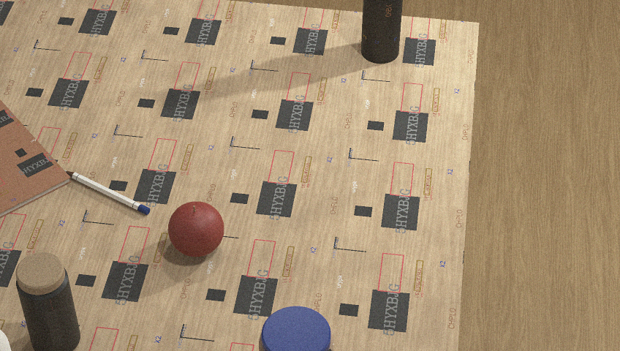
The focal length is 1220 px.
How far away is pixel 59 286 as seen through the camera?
4.720ft

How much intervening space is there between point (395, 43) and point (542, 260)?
91.6cm

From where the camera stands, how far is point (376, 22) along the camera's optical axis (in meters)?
1.854

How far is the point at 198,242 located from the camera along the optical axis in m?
1.590

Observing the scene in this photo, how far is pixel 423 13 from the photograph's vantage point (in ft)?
10.601

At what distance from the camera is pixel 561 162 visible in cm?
284.6

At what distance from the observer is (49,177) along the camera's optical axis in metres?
1.722

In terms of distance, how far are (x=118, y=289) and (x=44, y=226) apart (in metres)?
0.158

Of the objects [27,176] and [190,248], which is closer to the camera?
[190,248]

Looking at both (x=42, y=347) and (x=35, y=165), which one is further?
(x=35, y=165)

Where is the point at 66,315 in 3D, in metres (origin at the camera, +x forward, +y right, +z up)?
(1.472, -0.292, -0.168)

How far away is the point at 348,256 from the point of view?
5.368 feet

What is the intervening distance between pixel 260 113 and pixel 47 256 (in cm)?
48.6

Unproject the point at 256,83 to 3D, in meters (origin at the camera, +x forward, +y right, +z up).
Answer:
(1.877, -0.082, 0.141)

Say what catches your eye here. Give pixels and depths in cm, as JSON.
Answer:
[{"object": "pencil", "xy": [109, 192], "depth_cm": 170.2}]

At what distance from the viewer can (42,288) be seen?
1.419 m

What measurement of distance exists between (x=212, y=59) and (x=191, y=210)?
0.389 metres

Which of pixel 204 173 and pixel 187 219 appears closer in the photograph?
pixel 187 219
